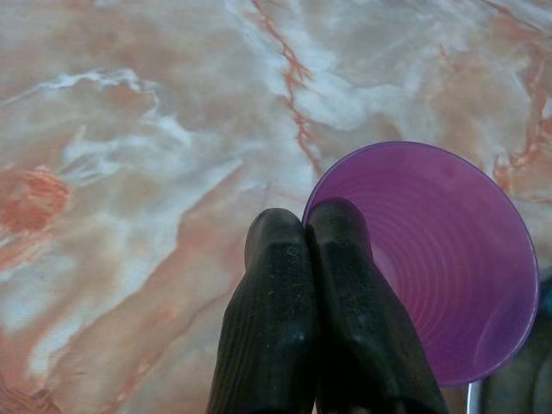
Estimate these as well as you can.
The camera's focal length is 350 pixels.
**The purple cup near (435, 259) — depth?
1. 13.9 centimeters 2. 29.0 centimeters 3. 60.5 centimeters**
1.

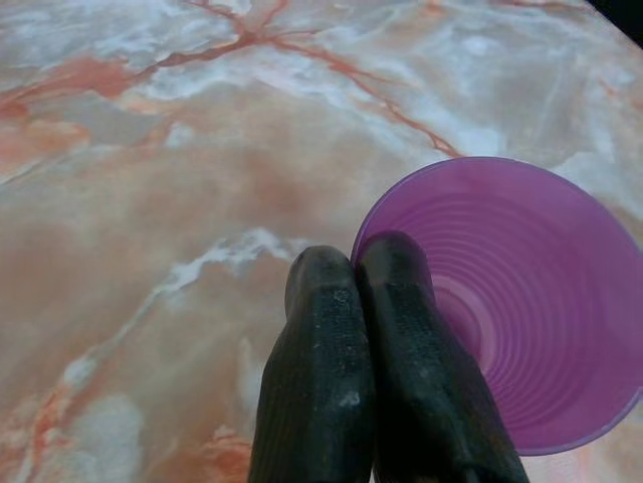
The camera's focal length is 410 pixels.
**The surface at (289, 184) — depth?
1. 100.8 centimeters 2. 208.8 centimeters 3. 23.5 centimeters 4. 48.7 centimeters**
3.

